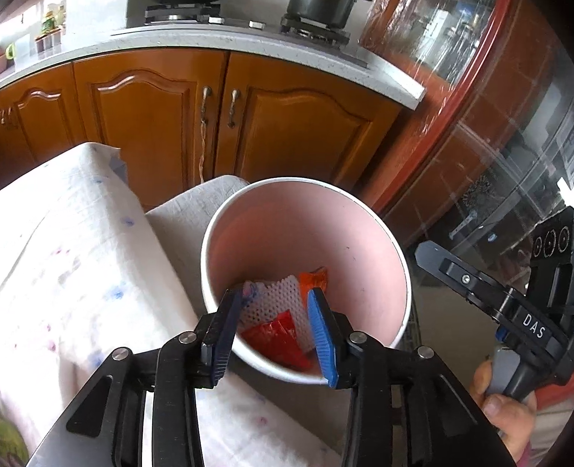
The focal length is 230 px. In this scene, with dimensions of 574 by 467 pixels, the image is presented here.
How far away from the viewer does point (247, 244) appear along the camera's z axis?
0.890 ft

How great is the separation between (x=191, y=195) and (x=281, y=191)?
31.8 centimetres

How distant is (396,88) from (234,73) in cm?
37.4

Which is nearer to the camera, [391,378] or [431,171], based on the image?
[391,378]

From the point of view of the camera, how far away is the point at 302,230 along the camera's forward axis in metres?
0.294

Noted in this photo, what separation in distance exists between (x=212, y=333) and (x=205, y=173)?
66.2cm

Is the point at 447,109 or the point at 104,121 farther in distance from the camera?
the point at 104,121

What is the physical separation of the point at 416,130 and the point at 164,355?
2.256 ft

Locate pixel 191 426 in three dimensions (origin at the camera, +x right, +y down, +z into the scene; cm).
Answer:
(-2.2, 4.7, 3.8)

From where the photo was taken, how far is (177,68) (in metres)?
0.386

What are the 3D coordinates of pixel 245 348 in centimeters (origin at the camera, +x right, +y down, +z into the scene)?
(-2.6, 7.4, 13.5)

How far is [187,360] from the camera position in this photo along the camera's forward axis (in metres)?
0.063

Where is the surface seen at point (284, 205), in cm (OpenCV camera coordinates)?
(-0.3, -3.2, 26.2)

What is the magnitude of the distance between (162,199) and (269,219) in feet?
2.109

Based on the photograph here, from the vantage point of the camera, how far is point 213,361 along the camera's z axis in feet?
0.214

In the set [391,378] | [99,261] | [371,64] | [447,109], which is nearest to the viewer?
[391,378]

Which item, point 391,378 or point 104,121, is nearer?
point 391,378

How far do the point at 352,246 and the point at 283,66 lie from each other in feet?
1.354

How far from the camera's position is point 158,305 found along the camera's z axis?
0.153 metres

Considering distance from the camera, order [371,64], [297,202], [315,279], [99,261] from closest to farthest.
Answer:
[99,261], [297,202], [315,279], [371,64]

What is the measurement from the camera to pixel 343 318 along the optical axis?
0.294 ft

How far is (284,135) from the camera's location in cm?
57.6

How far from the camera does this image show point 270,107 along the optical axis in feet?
1.664
